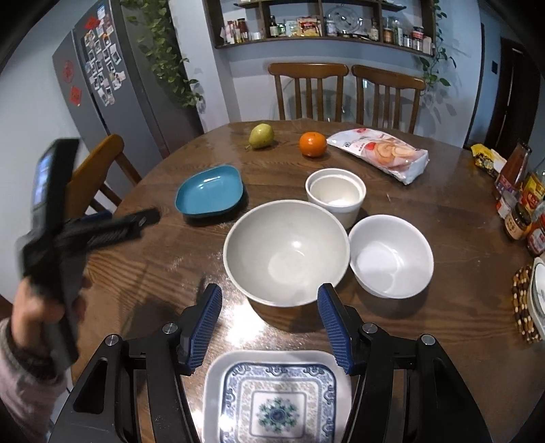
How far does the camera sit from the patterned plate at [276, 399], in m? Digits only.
0.167

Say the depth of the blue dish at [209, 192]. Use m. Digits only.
0.397

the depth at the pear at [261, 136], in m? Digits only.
0.449

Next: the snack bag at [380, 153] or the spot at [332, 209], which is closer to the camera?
spot at [332, 209]

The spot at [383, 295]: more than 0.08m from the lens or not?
yes

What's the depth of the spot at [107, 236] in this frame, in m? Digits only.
0.137

